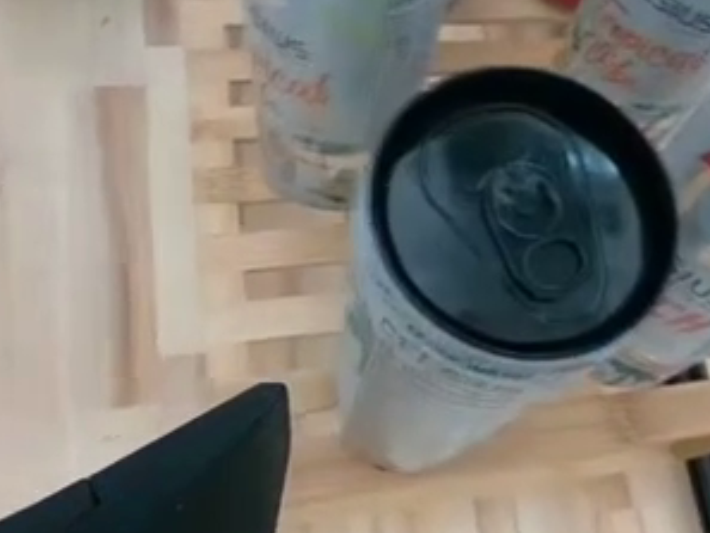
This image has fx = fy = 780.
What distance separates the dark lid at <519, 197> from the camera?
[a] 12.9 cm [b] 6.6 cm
[a] 12.9 cm

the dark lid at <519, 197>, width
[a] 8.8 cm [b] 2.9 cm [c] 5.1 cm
[c] 5.1 cm

